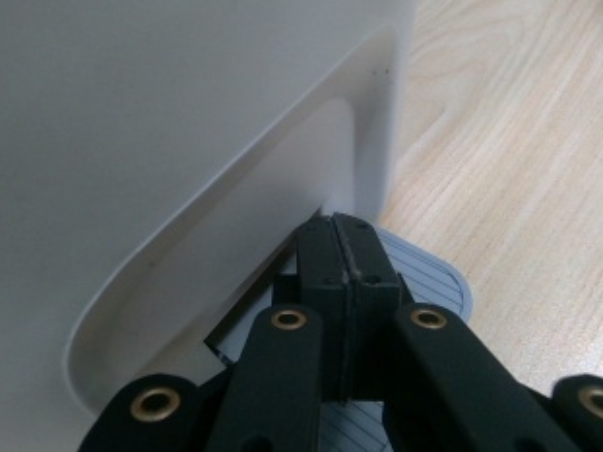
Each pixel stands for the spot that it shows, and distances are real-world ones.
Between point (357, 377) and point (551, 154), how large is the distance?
11.1 cm

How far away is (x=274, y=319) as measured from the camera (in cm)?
6.7

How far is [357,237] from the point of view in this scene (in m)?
0.086

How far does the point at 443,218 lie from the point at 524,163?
3.6 centimetres

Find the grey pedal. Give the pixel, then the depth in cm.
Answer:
(433, 276), 11.3 cm

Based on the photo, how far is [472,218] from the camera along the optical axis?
0.132 m

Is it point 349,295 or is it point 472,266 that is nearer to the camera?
point 349,295

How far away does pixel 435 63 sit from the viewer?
0.587 feet

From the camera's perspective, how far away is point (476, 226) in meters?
0.130

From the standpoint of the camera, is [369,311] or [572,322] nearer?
[369,311]

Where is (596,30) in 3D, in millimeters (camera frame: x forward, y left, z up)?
(176, -123, 82)

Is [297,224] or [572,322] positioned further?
[572,322]

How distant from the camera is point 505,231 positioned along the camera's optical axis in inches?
5.02

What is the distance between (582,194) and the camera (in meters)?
0.131

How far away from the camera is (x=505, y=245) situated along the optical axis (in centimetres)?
12.5

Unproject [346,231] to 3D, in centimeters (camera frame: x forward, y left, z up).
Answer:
(8.7, -0.9, -0.1)

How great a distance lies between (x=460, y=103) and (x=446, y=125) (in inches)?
0.52

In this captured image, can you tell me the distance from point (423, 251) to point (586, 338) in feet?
0.148
